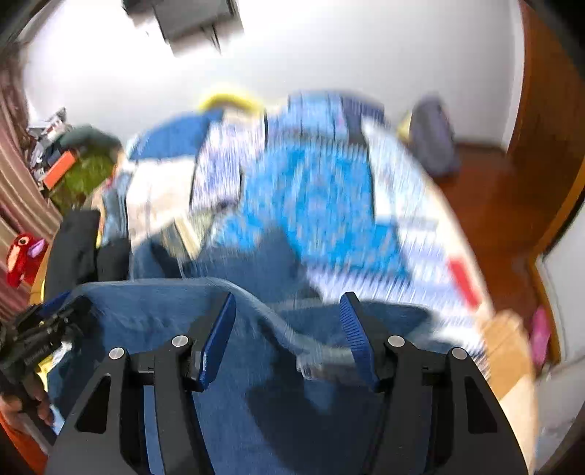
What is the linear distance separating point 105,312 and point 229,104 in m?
1.279

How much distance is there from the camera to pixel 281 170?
381mm

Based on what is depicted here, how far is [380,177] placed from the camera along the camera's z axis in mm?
382

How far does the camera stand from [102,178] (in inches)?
45.38

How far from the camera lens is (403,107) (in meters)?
1.059

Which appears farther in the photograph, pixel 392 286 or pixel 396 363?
pixel 392 286

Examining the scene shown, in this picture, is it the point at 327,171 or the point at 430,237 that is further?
the point at 327,171

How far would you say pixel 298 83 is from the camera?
102.0 centimetres

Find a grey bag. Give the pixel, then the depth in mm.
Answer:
[431,139], 940 mm

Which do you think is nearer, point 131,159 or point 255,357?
point 255,357

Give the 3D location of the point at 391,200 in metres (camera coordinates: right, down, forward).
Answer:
(0.187, -0.073, 0.363)

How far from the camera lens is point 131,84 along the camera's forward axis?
2.928 feet

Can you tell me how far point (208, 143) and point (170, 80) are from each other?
0.950 metres

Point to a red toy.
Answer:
(22, 259)

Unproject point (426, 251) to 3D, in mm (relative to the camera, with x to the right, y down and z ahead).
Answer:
(221, 15, 303)

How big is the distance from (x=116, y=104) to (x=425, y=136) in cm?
192.3

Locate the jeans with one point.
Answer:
[146,311]

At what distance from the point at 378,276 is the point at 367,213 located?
130mm

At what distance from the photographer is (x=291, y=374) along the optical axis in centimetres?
17.8

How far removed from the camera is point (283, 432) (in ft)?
0.474
